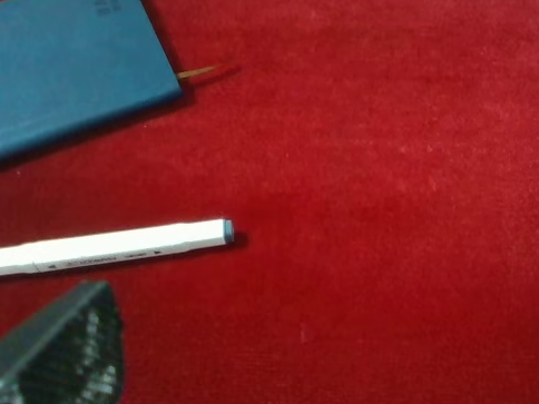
If the camera were level and pointing due north, would the pen at [37, 257] be toward the west or east?

west

Which direction, left or right, would you tug the pen at [37, 257] to get it farther from the middle of the image?

left

If the robot collected items in top-down order as shown in the photo, which of the pen at [37, 257] or the notebook at [81, 60] would be collected earlier?

the notebook

When the gripper slides sideways to push the notebook at [81, 60], which side of the gripper leads, right or left, from the camera's view?

left

